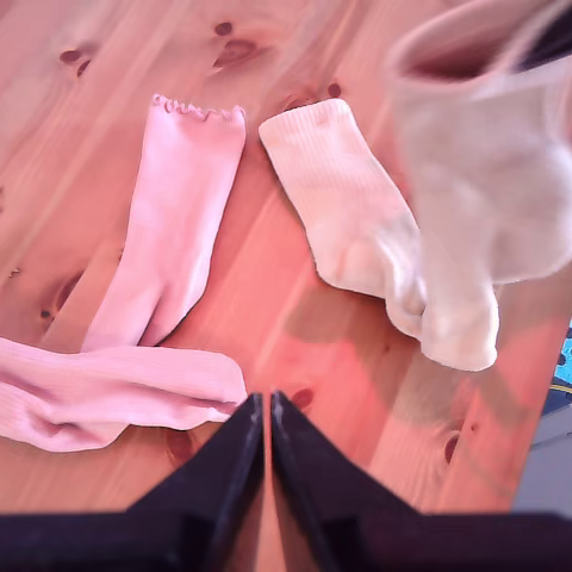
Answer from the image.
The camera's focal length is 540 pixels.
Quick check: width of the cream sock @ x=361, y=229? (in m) 0.072 meters
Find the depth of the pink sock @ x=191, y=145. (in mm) It's roughly 409 millimeters from the lens.
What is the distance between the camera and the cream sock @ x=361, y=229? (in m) Depth: 0.362 meters.
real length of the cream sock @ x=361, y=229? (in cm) I'd say 17.7 centimeters.
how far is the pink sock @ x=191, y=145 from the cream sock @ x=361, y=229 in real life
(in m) I get 0.146 meters.
